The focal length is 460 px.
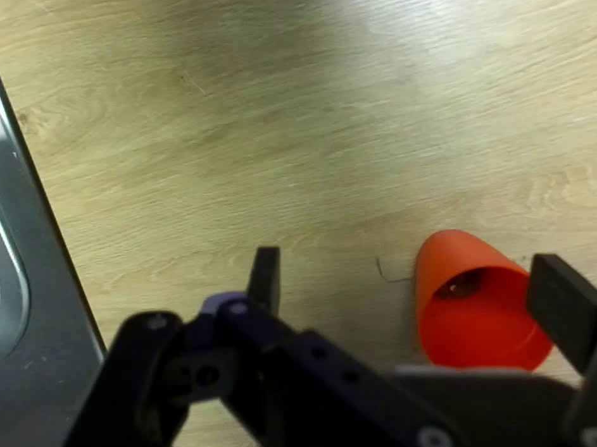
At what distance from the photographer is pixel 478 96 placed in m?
0.367

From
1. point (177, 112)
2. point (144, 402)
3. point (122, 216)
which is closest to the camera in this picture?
point (144, 402)

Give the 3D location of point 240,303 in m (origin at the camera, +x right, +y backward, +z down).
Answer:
(-0.015, -0.118, 0.020)

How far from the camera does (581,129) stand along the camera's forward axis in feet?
1.193

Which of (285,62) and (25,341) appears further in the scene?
(25,341)

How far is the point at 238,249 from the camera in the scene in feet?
1.403

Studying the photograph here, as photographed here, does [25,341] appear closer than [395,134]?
No

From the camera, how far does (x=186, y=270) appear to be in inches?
17.32

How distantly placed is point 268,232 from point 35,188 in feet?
0.739

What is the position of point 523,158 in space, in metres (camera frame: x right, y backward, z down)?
(0.183, -0.375, -0.053)

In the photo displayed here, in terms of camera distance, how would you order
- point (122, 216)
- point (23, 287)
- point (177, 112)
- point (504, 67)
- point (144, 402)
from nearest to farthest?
point (144, 402) → point (504, 67) → point (177, 112) → point (122, 216) → point (23, 287)

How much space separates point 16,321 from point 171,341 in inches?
18.32

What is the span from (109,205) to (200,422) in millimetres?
239

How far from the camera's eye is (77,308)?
468mm

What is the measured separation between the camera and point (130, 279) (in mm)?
450

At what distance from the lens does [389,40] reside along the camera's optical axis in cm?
36.5

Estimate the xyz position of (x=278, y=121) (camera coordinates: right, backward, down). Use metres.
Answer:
(-0.017, -0.392, -0.087)

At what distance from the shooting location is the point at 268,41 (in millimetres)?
377

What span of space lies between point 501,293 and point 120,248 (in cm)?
33.8

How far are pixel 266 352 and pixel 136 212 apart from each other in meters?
0.366

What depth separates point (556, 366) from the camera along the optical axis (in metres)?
0.423

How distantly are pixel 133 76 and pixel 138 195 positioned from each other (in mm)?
103
